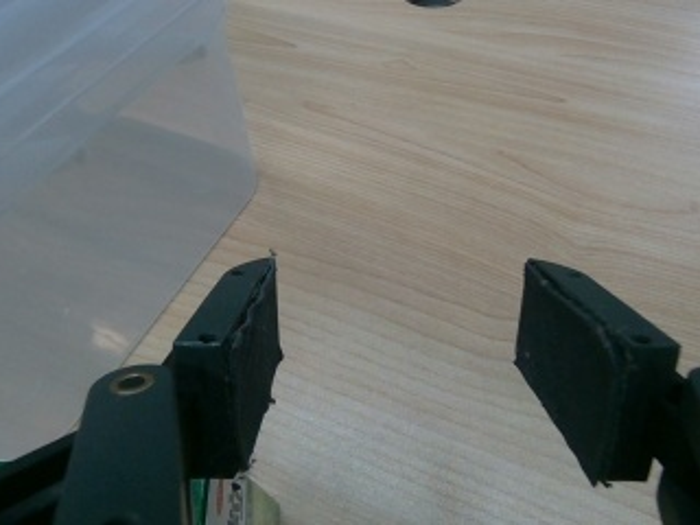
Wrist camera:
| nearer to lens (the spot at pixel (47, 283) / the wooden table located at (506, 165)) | the spot at pixel (47, 283) |
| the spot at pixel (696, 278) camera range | 20.1 cm |
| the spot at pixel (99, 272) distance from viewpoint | 16.7 cm |
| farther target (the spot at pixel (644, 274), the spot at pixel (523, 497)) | the spot at pixel (644, 274) |
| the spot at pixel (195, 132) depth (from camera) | 18.6 cm |
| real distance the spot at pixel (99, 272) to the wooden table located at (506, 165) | 19.4 cm |
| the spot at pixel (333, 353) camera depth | 19.1 cm |
